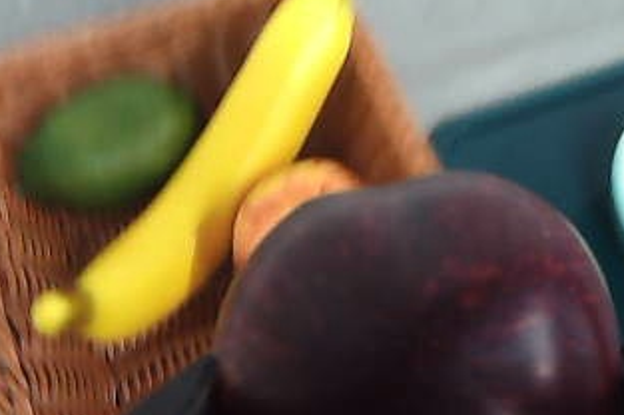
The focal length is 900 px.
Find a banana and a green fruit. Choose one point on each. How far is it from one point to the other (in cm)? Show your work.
Banana: at (218, 170), depth ~ 39.2 cm
Green fruit: at (110, 140), depth ~ 39.3 cm
Offset in the image plane ~ 4.8 cm
Depth offset = 39.3 - 39.2 = 0.1 cm
Straight-line distance = sqrt(offset in the image plane**2 + depth offset**2) = sqrt(4.8**2 + 0.1**2) = 4.8 cm
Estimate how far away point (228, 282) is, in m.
0.418
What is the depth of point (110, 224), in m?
0.426
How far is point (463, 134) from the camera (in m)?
0.474
